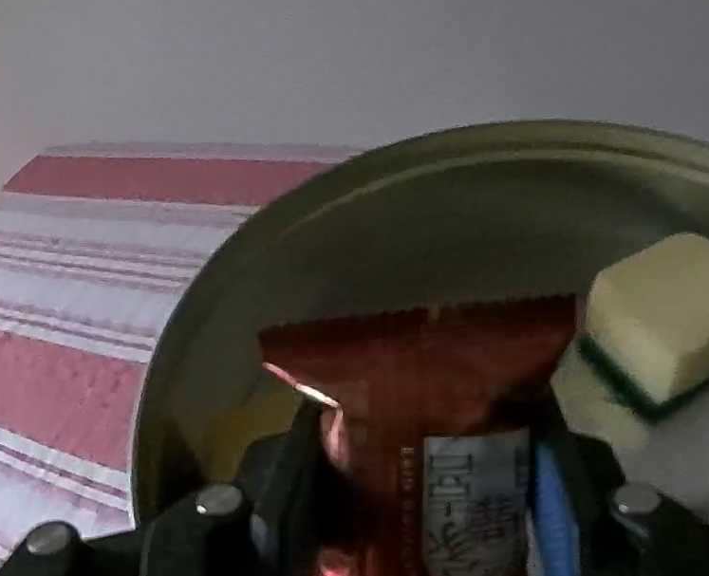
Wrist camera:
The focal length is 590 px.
Prompt: Is the camera closer to the spot at (385, 499) than to the spot at (30, 268)?
Response: Yes.

Prompt: Guess how far the spot at (452, 55) is from the lens. Report lengths in inches. Digits only.
Response: 13.1

Prompt: How far off is the spot at (179, 137) from whoever took this picture (inches)? Digits only.
Response: 16.5

Prompt: Depth to the spot at (406, 562), please. Report lengths in inches. Digits only.
Response: 3.7

Prompt: What's the camera's distance to the spot at (495, 77) (inches)? Digits only.
Response: 13.2

Prompt: From where this photo was taken, how far away is the spot at (476, 400) (inches)? Digits only.
Response: 3.8

